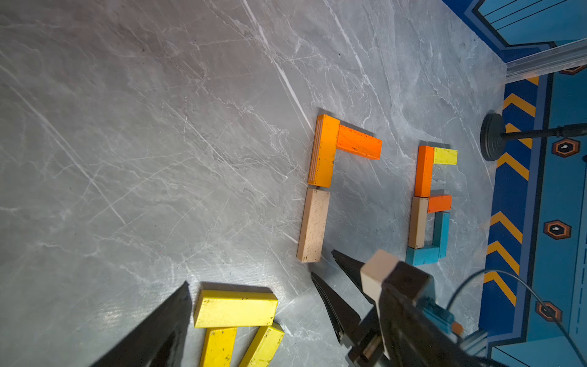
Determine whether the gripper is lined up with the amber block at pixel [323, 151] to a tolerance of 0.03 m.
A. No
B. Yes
A
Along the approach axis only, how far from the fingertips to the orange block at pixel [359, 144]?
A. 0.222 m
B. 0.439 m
A
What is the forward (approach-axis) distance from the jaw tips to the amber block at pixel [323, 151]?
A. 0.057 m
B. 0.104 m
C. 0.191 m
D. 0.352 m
C
